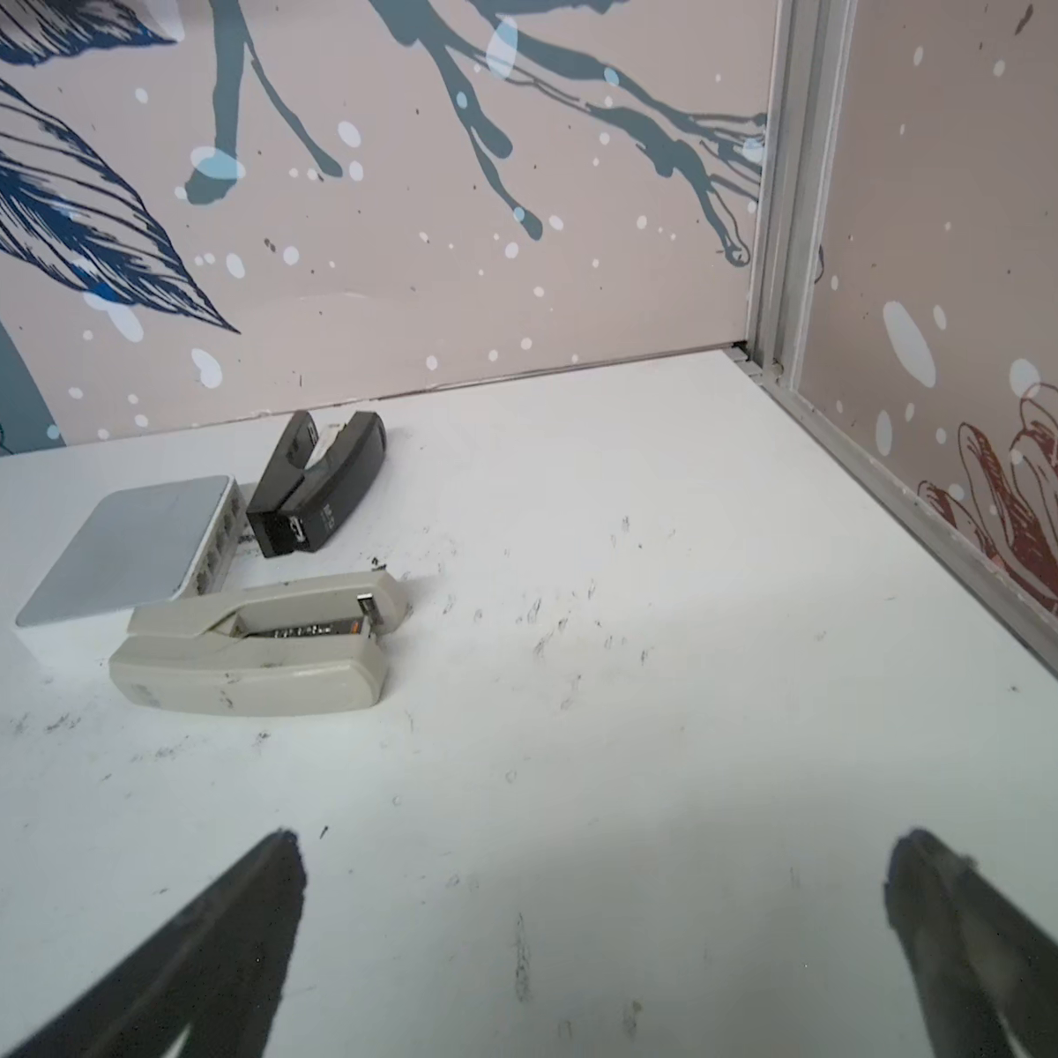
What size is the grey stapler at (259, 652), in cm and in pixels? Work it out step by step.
Physical size ≈ 10.2 cm
Opposite edges: (109, 669), (376, 639)
Size in the image = √((376 − 109)² + (669 − 639)²) = 269 px
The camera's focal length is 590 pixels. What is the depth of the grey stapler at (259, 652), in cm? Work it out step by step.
Depth = focal length × physical size / size in the image = 590 × 10.2 / 269 = 22.4 cm
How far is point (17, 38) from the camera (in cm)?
34.2
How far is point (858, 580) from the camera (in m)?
0.285
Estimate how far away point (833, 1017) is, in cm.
15.9
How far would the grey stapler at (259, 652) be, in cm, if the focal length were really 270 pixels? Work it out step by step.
Depth = focal length × physical size / size in the image = 270 × 10.2 / 269 = 10.2 cm
